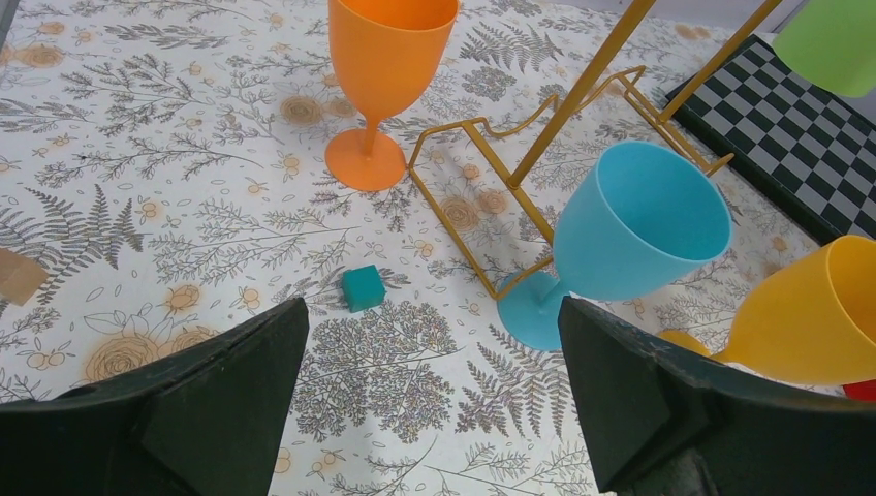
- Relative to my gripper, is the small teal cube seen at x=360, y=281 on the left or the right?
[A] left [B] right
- A
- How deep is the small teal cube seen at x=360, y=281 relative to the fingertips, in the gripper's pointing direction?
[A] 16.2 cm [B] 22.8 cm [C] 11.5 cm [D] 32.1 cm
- C
